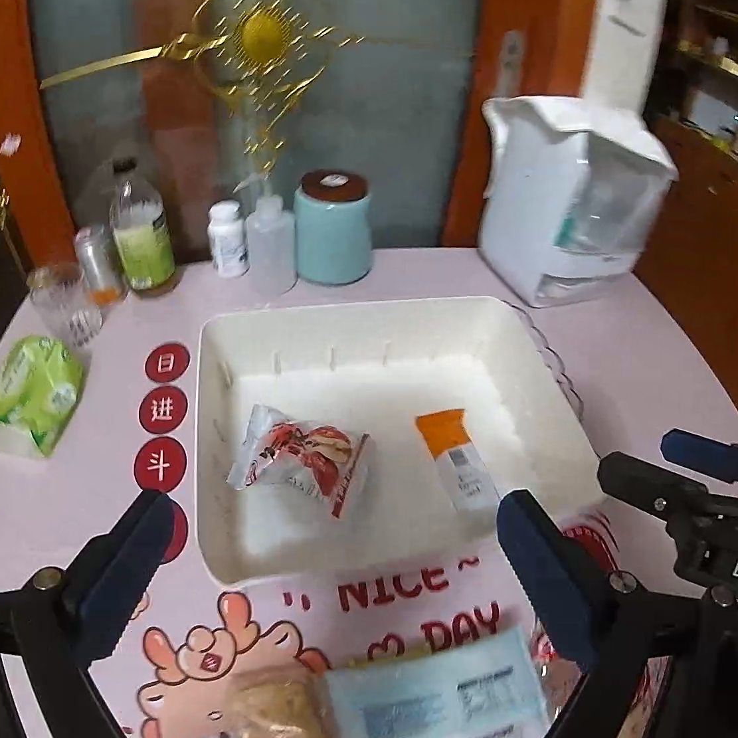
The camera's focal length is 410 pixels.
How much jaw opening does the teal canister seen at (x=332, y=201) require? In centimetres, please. 9.2 cm
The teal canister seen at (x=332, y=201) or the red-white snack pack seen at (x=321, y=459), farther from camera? the teal canister
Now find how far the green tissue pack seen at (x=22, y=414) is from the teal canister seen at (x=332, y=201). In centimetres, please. 42.5 cm
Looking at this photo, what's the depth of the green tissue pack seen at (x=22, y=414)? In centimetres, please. 33.8 cm
